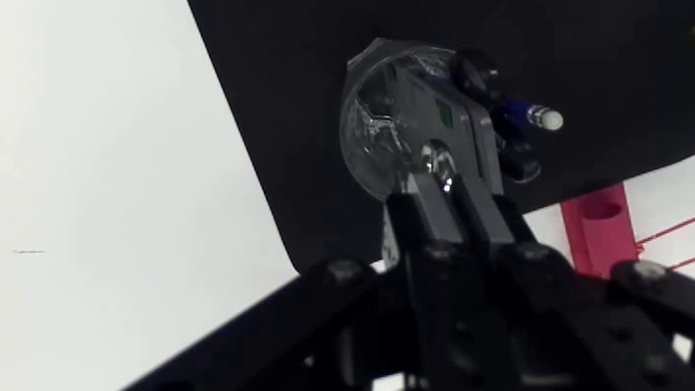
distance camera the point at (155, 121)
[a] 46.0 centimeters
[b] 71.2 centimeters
[a]
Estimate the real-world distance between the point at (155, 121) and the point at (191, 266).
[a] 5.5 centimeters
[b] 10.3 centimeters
[b]
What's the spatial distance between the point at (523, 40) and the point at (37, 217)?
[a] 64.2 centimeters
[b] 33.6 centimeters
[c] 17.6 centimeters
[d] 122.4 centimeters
[b]
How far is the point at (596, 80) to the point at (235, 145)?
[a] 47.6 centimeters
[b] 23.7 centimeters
[b]
